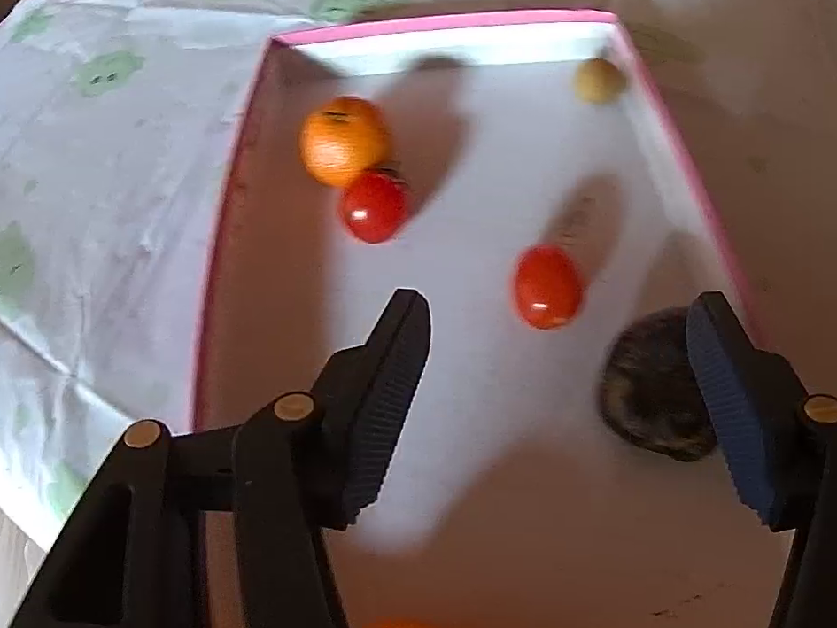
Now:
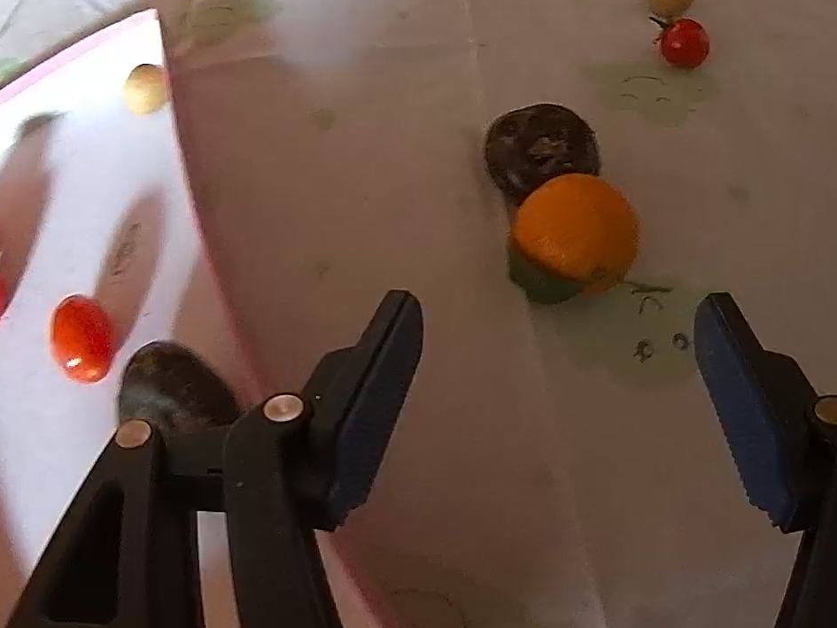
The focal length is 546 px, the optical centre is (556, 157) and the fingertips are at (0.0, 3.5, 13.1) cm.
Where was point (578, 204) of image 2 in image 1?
out of view
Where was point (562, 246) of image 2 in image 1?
out of view
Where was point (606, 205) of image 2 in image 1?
out of view
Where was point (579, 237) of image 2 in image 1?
out of view
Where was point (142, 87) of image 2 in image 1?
[593, 77]
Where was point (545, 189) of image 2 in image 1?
out of view
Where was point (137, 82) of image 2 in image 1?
[589, 72]
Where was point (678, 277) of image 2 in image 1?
out of view
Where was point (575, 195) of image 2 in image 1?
out of view
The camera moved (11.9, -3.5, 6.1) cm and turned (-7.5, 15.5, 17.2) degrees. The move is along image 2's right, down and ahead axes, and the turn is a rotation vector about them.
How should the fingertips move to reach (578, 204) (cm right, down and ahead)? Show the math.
Match in image 1: out of view, so can't triangulate
Estimated depth ≈ 17.1 cm
Right of the camera = (x − centre x) × depth ÷ focal length = (578 − 556) × 17.1 ÷ 546 = 0.7 cm
Down from the camera = (y − centre y) × depth ÷ focal length = (204 − 157) × 17.1 ÷ 546 = 1.5 cm
Offset = (right, down, depth) − fingertips = (0.7, 1.5, 17.1) − (0.0, 3.5, 13.1) = (0.7, -2.0, 4.0) cm
Between the fingers? no
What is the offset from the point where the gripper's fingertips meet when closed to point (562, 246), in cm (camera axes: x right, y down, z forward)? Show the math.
Match in image 1: out of view, so can't triangulate
Estimated depth ≈ 16.6 cm
Right of the camera = (x − centre x) × depth ÷ focal length = (562 − 556) × 16.6 ÷ 546 = 0.2 cm
Down from the camera = (y − centre y) × depth ÷ focal length = (246 − 157) × 16.6 ÷ 546 = 2.7 cm
Offset = (right, down, depth) − fingertips = (0.2, 2.7, 16.6) − (0.0, 3.5, 13.1) = (0.2, -0.8, 3.5) cm
Between the fingers? no
